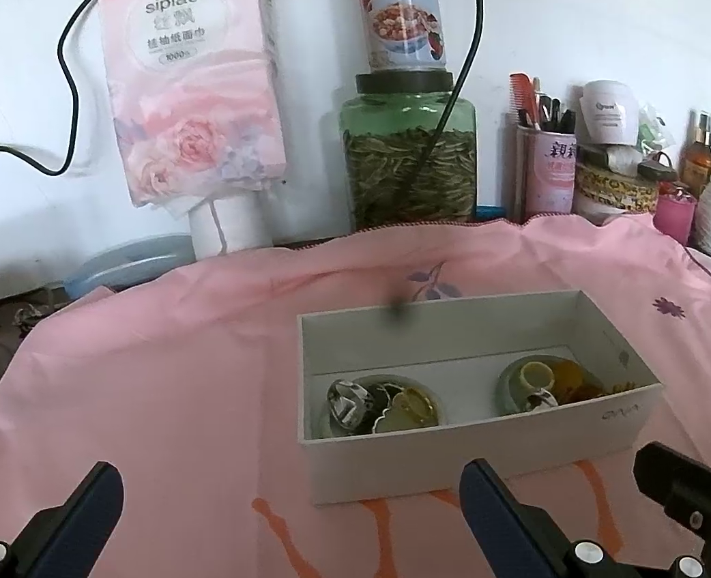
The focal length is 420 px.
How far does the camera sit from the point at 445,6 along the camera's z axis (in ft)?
1.141

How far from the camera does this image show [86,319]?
28.7 cm

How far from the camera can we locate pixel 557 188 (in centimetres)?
38.7

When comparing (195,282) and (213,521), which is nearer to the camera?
(213,521)

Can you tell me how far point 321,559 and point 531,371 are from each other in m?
0.157

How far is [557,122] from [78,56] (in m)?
0.480

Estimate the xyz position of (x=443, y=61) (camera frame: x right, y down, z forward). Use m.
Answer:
(0.077, -0.188, 0.305)

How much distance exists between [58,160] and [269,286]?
0.955 feet

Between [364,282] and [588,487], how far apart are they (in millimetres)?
214

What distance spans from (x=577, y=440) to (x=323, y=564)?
0.438 ft

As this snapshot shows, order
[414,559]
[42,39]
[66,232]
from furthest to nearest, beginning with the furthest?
[66,232]
[42,39]
[414,559]

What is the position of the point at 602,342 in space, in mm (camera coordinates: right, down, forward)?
(153, 27, 224)

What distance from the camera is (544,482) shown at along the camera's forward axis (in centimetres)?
18.0

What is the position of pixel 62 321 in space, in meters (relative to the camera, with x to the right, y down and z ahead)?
(-0.236, 0.019, 0.280)

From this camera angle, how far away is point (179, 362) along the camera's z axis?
10.66 inches

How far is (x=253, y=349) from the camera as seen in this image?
0.278m

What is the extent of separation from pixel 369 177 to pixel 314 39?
15.3cm

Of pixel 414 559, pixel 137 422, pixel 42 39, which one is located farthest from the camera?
pixel 42 39

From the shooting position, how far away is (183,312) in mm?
316

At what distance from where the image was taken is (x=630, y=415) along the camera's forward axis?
175 mm

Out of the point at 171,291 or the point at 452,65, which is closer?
the point at 171,291

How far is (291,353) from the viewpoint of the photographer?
0.273 m

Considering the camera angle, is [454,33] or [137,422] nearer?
[137,422]
